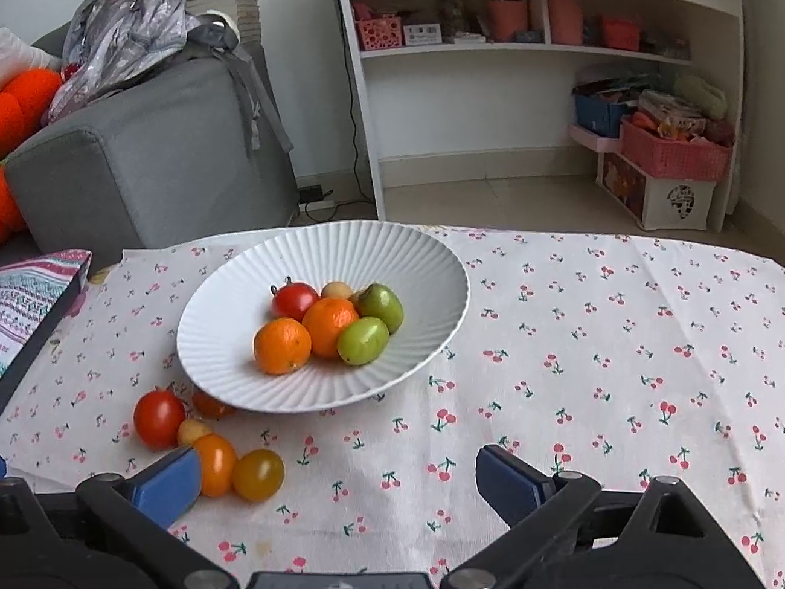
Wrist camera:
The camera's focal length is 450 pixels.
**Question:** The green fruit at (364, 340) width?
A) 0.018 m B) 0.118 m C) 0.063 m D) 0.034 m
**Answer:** D

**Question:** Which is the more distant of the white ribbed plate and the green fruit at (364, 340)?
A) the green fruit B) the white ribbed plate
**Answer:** B

